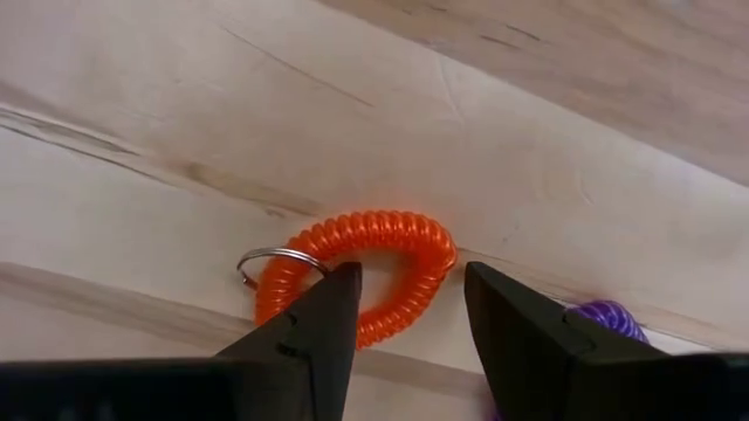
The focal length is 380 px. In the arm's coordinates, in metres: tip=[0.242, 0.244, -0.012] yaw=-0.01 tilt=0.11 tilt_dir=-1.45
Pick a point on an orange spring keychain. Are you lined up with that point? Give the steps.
Orange spring keychain: at (398, 228)
Spot straight below the gripper: (415, 276)
Error right in the picture ≈ -0.006 m
Error up in the picture ≈ 0.020 m
Picture right, in the arm's axes = (cos(yaw), sin(yaw)) = (cos(-0.01), sin(-0.01)) = (1.000, -0.010)
Picture up, in the arm's axes = (-sin(yaw), cos(yaw)) = (0.010, 1.000)
Move = error right * picture right + error up * picture up = -0.006 * (1.000, -0.010) + 0.020 * (0.010, 1.000) = (-0.006, 0.020) m
Goal = tip + move = (0.242, 0.244) + (-0.006, 0.020) = (0.236, 0.264) m
Distance to move = sqrt((-0.006)^2 + 0.020^2) = 0.021 m
Lined up (within 0.02 m)? 0.021 >= 0.02, so no
